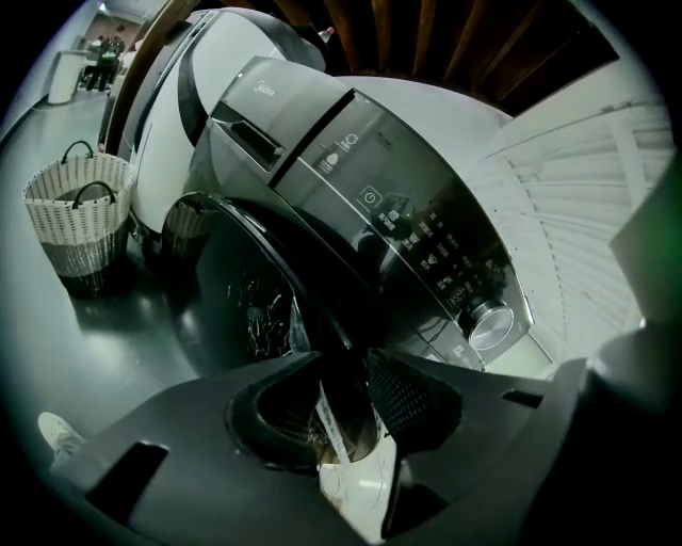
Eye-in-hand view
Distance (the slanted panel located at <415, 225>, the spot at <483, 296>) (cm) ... 11.4
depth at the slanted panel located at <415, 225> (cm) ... 13.6
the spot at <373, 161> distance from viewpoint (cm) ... 12.6
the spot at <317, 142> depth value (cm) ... 12.9
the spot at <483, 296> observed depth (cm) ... 14.3
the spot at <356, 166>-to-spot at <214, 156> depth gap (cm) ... 2.9
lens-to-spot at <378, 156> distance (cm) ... 12.4
